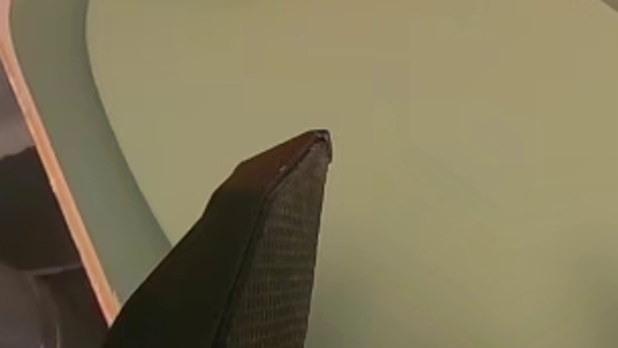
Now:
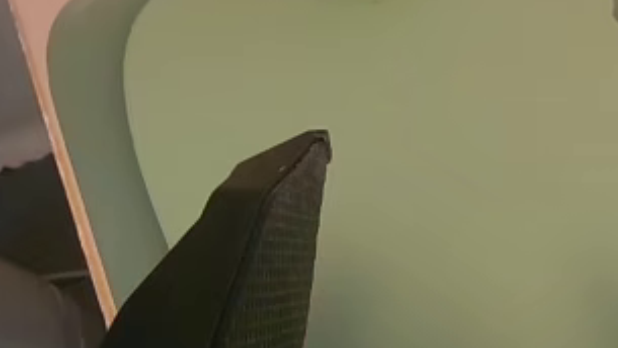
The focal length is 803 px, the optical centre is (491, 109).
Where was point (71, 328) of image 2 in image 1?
[47, 315]
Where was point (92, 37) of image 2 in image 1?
[54, 9]
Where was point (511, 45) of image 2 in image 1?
[462, 1]
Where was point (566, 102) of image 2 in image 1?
[515, 50]
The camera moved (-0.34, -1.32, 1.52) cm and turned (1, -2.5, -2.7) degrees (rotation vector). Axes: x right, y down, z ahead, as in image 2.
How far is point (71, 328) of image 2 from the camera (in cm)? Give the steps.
In image 1: (47, 315)
Lens distortion: small
Without the rotation = (47, 315) rotated by (-1, 2.5, 2.7) degrees = (81, 305)
Shift in y = 305 - 328 = -23 px
Pixels from centre = 305 - 109 = 196 px
Depth = (focal length × move down - pixels from centre × move ahead) / shift = (803 × (-1.32) - 196 × 1.52) / (-23) = (-1059.96 - 297.92) / (-23) = -1357.88 / (-23) = 59.0 cm
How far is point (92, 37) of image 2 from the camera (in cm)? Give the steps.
In image 1: (54, 9)
Lens distortion: small
Without the rotation = (54, 9) rotated by (-1, 2.5, 2.7) degrees = (104, 6)
Shift in y = 6 - 37 = -31 px
Pixels from centre = 6 - 109 = -103 px
Depth = (focal length × move down - pixels from centre × move ahead) / shift = (803 × (-1.32) - (-103) × 1.52) / (-31) = (-1059.96 - (-156.56)) / (-31) = -903.4 / (-31) = 29.1 cm
